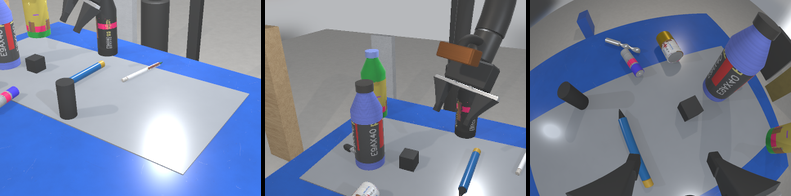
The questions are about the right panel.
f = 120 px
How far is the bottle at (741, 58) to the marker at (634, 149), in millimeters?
177 mm
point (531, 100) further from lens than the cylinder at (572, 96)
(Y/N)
Y
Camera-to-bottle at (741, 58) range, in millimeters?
105 mm
